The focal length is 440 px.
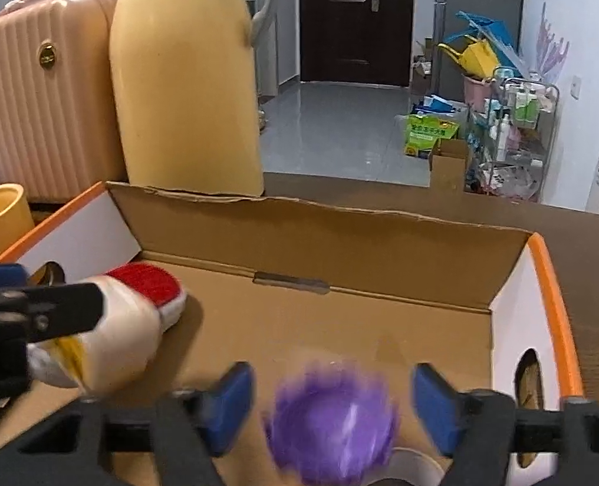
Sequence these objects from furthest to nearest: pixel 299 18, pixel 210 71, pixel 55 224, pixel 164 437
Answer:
pixel 299 18
pixel 210 71
pixel 55 224
pixel 164 437

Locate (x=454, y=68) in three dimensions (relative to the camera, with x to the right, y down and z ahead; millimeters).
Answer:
(960, -1124, 2516)

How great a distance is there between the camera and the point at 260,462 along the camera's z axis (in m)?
0.20

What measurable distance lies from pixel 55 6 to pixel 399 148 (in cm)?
269.5

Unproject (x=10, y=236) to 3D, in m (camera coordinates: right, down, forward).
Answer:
(-0.237, -0.009, 0.304)

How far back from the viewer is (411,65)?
4021mm

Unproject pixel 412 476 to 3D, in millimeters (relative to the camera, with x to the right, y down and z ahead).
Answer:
(49, 105, 172)

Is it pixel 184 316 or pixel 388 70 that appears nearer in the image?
pixel 184 316

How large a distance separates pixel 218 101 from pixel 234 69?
0.03 metres

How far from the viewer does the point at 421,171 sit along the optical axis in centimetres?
249.4

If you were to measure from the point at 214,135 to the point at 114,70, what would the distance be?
11.9cm

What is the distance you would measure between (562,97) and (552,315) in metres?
1.78

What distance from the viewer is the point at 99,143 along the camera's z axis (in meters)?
0.41

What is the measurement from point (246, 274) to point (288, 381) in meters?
0.11

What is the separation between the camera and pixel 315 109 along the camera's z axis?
3699 millimetres

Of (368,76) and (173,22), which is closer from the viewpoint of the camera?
(173,22)

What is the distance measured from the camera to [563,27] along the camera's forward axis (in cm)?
149.6

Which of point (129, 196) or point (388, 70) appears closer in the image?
point (129, 196)

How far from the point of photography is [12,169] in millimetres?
434

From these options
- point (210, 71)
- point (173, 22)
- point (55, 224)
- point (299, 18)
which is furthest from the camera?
point (299, 18)

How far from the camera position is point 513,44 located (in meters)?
2.27

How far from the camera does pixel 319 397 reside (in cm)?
13.9

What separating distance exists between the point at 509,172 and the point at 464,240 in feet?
5.91
